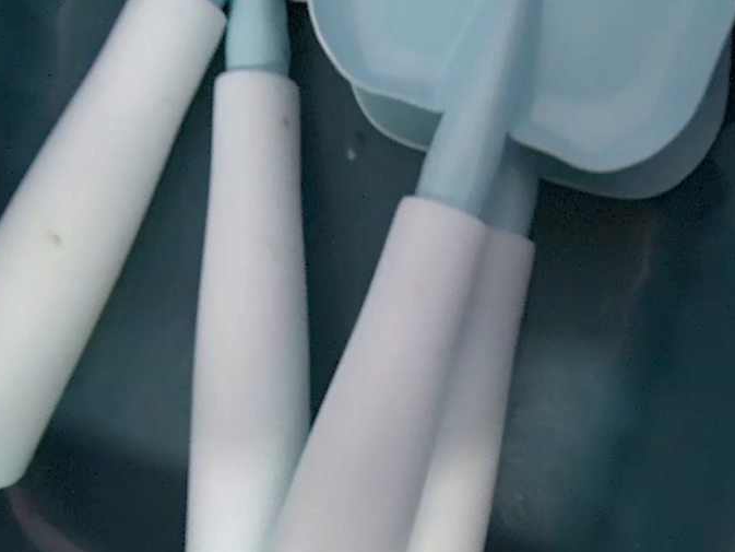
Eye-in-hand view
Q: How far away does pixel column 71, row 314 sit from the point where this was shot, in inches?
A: 5.9 inches, roughly.
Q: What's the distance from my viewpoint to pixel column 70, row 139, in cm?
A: Looks like 15.2 centimetres.
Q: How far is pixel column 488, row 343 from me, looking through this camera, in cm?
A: Approximately 14.3 centimetres.
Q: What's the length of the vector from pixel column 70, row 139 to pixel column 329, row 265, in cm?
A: It's about 6.0 centimetres.
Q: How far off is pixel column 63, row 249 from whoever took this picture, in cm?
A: I'd estimate 14.9 centimetres.
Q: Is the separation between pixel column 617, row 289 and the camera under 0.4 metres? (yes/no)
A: Yes.
